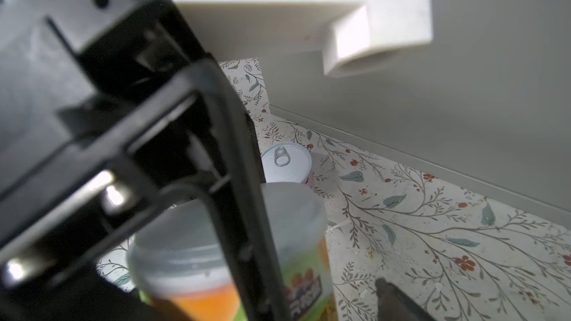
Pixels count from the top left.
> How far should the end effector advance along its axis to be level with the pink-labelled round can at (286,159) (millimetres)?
Still 216 millimetres.
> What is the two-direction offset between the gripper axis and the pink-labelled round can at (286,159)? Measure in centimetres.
Go 3.0 centimetres to the right and 4.3 centimetres down.
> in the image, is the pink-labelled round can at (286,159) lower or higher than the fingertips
In the image, the pink-labelled round can at (286,159) appears higher than the fingertips.
